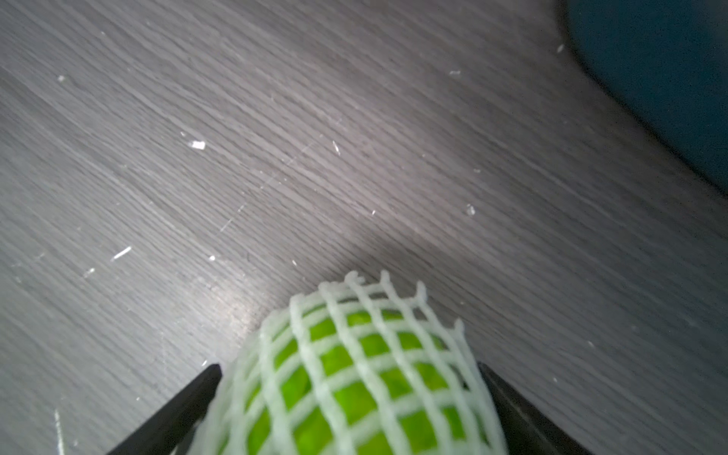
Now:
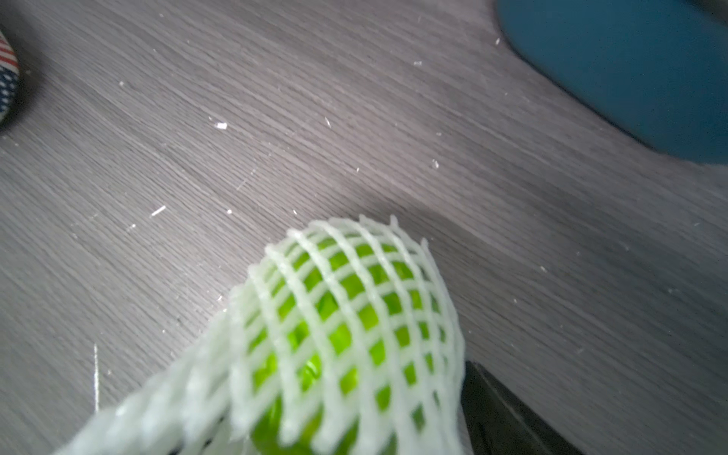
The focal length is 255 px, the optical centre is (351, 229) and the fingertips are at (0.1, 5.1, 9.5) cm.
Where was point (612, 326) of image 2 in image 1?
[663, 412]
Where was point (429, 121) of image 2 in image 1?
[465, 153]
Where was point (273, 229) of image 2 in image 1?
[268, 283]
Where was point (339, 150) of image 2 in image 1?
[350, 186]
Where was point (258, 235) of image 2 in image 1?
[249, 289]
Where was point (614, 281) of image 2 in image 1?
[671, 361]
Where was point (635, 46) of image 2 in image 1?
out of view
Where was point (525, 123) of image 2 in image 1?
[586, 162]
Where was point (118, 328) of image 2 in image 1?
[83, 393]
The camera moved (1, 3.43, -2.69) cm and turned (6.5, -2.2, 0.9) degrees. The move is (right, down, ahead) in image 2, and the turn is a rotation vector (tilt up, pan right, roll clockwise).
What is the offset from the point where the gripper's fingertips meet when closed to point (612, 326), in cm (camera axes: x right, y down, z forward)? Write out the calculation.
Same point in image 1: (663, 412)
Lens distortion: small
Without the rotation = (663, 412) rotated by (-6.5, 2.2, -0.9) degrees = (726, 466)
Shift in y = 466 − 326 = 140 px
Pixels from centre = 466 − 229 = 237 px
Depth = (focal length × move down − pixels from centre × move ahead) ÷ shift = (255 × 3.43 − 237 × (-2.69)) ÷ 140 = (874.65 − (-637.53)) ÷ 140 = 1512.18 ÷ 140 = 10.8 cm
Right of the camera ≈ 11.1 cm
Down from the camera ≈ 3.8 cm
From the fingertips = (right, down, depth) − fingertips = (11.1, 3.8, 10.8) − (0.1, 5.1, 9.5) = (11.0, -1.3, 1.3) cm
If I closed now, would that point be between the fingertips? no
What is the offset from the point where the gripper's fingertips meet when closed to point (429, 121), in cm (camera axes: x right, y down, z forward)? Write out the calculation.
Same point in image 1: (465, 153)
Lens distortion: small
Without the rotation = (465, 153) rotated by (-6.5, 2.2, -0.9) degrees = (473, 181)
Shift in y = 181 − 121 = 60 px
Pixels from centre = 181 − 229 = -48 px
Depth = (focal length × move down − pixels from centre × move ahead) ÷ shift = (255 × 3.43 − (-48) × (-2.69)) ÷ 60 = (874.65 − 129.12) ÷ 60 = 745.53 ÷ 60 = 12.4 cm
Right of the camera ≈ 3.8 cm
Down from the camera ≈ -4.9 cm
From the fingertips = (right, down, depth) − fingertips = (3.8, -4.9, 12.4) − (0.1, 5.1, 9.5) = (3.7, -10.0, 2.9) cm
If I closed now, would that point be between the fingertips? no
